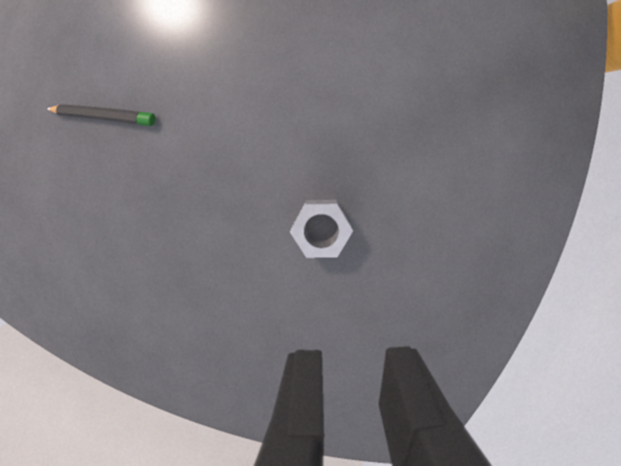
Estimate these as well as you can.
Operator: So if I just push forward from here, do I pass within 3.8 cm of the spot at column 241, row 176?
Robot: no
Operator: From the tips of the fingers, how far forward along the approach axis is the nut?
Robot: 14.0 cm
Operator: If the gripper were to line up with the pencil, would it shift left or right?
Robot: left
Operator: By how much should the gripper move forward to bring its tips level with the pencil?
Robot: 14.8 cm
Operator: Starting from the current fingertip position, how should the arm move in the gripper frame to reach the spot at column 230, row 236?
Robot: left 8.0 cm / up 0.7 cm / forward 15.5 cm
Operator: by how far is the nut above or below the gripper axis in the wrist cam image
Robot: up 0.5 cm
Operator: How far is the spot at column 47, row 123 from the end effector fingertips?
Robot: 34.7 cm
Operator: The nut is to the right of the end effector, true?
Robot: no
